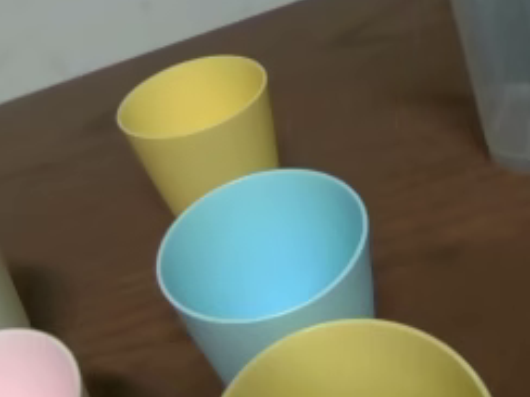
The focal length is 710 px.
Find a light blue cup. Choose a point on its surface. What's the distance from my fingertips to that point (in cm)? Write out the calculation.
Where the fingertips would meet: at (254, 353), depth ≈ 9.5 cm
Light blue cup: at (263, 265), depth ≈ 31.0 cm
Forward = object depth - fingertip depth = 31.0 - 9.5 = 21.5 cm
Right of the fingertips ≈ 0.2 cm
Down from the fingertips ≈ 3.7 cm
Total distance = √(forward² + right² + down²) = √(21.5² + 0.2² + 3.7²) = 21.8 cm
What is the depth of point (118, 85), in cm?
61.9
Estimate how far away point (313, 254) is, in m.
0.31
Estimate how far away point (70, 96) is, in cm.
62.2
